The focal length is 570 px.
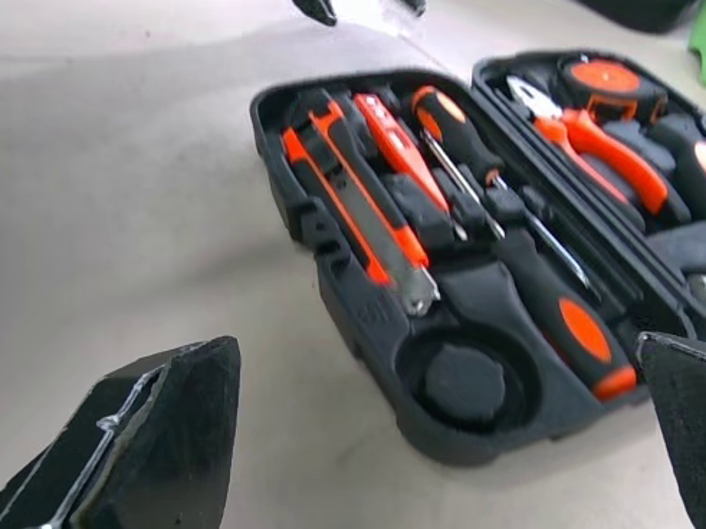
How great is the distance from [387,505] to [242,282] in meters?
0.120

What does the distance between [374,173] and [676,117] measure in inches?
7.55

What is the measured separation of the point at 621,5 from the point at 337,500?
1.584ft

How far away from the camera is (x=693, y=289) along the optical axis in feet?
0.858

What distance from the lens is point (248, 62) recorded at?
395 mm

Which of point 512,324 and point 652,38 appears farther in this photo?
point 652,38

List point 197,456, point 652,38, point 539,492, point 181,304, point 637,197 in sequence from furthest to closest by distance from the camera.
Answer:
1. point 652,38
2. point 637,197
3. point 181,304
4. point 539,492
5. point 197,456

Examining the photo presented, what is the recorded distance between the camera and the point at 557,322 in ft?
0.786

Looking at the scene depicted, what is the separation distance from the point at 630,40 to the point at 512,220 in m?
0.301

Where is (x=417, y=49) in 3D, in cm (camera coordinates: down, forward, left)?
(-16.1, 43.2, -4.9)

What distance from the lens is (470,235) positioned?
28.0 centimetres

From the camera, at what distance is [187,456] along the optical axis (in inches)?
2.96

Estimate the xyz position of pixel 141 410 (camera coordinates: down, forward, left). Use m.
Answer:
(0.018, 0.068, 0.025)

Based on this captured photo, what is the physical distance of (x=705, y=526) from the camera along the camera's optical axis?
3.05 inches

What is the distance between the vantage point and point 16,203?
0.285 m

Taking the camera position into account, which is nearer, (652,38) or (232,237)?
(232,237)

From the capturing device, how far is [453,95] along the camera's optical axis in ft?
1.160

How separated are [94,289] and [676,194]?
0.298m

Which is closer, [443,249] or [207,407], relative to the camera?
[207,407]

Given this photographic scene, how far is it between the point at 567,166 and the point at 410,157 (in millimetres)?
86

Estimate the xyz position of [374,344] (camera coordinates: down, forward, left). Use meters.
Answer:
(0.032, 0.225, -0.009)

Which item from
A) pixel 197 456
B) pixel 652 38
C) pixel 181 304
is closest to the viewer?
pixel 197 456

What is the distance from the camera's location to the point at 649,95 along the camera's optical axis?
35.6 centimetres
